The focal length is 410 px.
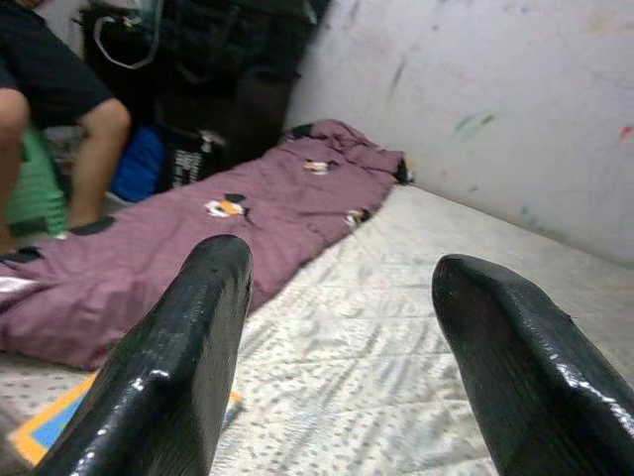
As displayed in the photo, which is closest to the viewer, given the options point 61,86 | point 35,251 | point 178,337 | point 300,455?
point 178,337

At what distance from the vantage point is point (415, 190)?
140.6cm

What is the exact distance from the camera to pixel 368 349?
65.7 cm

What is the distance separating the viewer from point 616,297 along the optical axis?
1.050m

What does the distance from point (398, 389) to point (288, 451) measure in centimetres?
20.0

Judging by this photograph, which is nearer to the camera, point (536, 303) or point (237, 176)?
point (536, 303)

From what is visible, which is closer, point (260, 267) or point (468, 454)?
point (468, 454)

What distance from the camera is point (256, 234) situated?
0.844m

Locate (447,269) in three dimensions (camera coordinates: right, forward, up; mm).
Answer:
(31, 99, -8)

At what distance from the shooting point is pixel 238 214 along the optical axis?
0.915 m

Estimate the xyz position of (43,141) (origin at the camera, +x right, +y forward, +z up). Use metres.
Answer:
(-0.793, 1.149, 0.279)

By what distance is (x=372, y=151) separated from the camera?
142.1cm

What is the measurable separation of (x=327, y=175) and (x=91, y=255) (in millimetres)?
733

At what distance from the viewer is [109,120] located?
1113 millimetres

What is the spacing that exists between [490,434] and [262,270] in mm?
677

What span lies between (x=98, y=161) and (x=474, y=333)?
1.274 m

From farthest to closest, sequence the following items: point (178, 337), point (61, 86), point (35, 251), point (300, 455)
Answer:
point (61, 86), point (35, 251), point (300, 455), point (178, 337)

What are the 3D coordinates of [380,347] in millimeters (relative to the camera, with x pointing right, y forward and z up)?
(102, 667, -181)

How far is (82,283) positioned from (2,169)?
631mm

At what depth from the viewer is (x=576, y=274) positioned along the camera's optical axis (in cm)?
111.9

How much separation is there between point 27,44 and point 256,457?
113.5 centimetres

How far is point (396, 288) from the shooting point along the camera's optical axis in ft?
2.748

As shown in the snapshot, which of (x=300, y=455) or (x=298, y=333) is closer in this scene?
(x=300, y=455)
